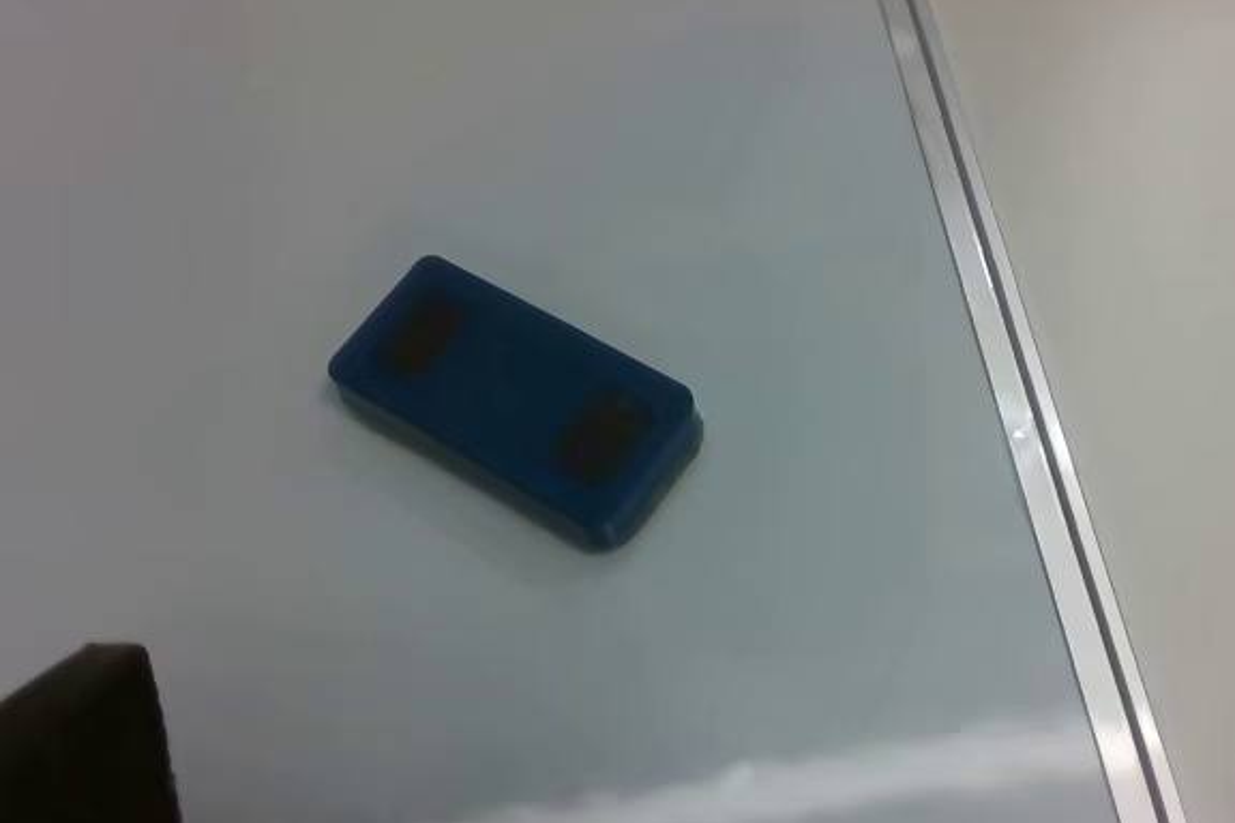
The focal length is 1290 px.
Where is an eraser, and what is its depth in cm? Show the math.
Position in the image: (515, 397)
Opposite edges: (373, 313), (670, 488)
Span in the image = √((670 - 373)² + (488 - 313)²) = 345 px
Actual span ≈ 11.3 cm
Depth = focal length · actual span / span in the image = 1290 · 11.3 / 345 = 42.3 cm
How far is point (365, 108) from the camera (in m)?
0.495
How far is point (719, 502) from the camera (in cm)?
39.8
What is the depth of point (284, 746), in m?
0.375
